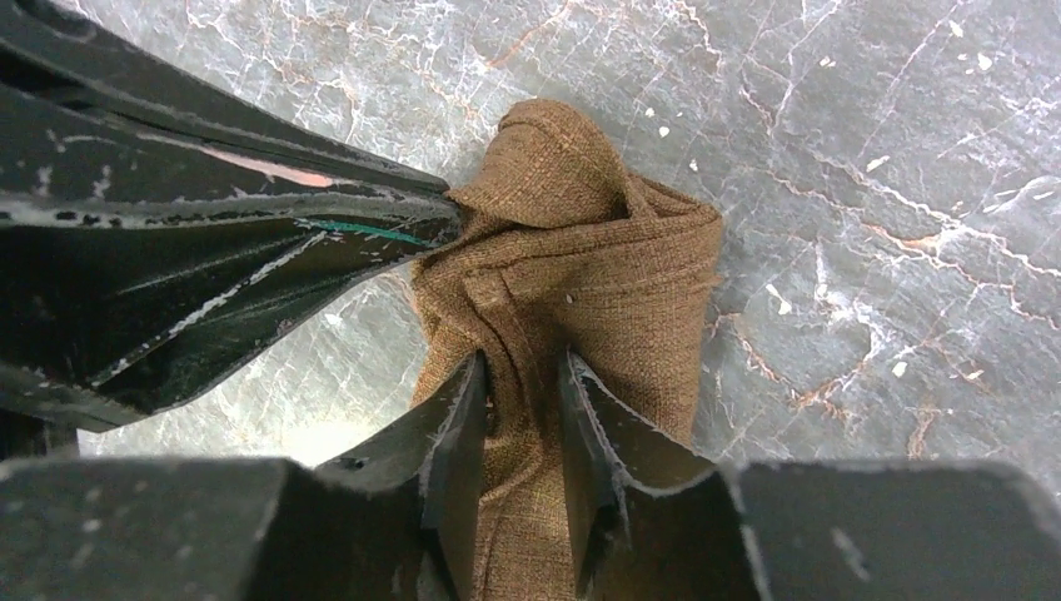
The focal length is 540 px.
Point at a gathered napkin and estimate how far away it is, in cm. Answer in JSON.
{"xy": [576, 268], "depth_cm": 13.1}
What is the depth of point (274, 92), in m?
0.209
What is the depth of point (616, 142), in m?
0.163
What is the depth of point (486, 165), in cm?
13.7
